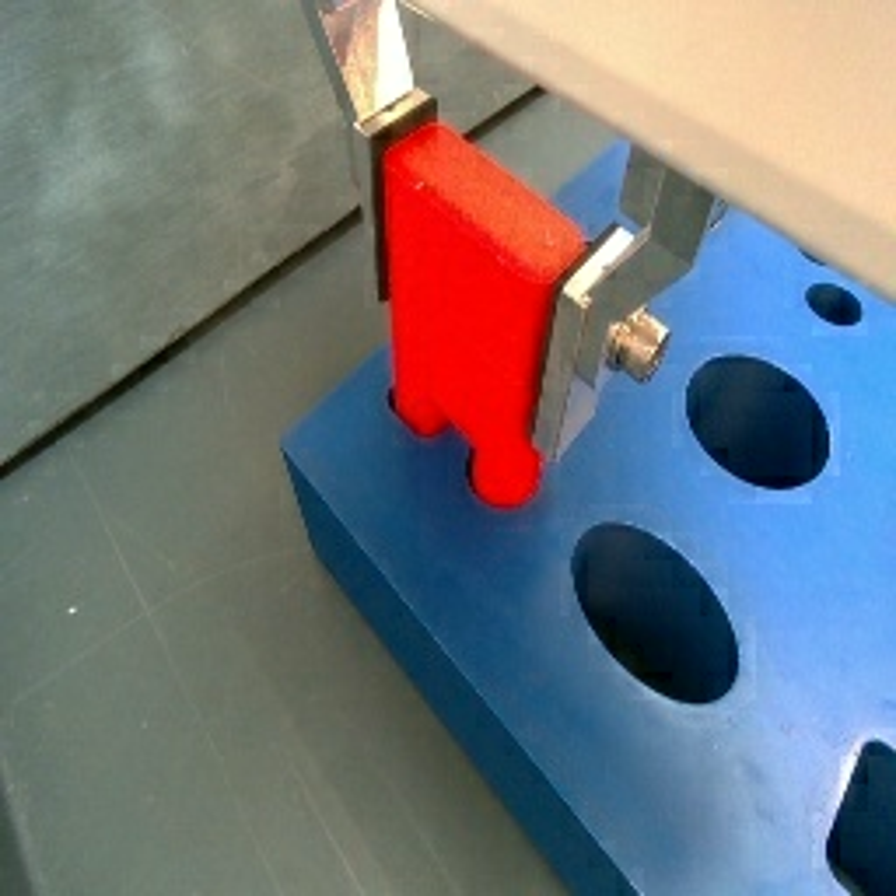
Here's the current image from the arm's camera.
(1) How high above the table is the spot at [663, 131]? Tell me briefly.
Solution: Its height is 15.4 cm.
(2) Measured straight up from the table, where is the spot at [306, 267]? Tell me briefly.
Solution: It's 0.0 cm up.
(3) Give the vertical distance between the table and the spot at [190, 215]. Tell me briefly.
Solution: Its height is 3.6 cm.
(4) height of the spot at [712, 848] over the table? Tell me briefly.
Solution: Its height is 4.9 cm.
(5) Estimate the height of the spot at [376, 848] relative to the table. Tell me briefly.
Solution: It's 0.0 cm up.
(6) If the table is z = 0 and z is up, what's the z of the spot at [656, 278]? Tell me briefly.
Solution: Its height is 12.5 cm.
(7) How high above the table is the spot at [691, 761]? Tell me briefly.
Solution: It's 5.1 cm up.
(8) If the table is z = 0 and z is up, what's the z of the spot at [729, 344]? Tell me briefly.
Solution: Its height is 5.2 cm.
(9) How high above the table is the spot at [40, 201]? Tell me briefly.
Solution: It's 6.0 cm up.
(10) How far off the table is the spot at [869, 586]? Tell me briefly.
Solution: It's 5.1 cm up.
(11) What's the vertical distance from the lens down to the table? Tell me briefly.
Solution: The camera is at 19.0 cm.
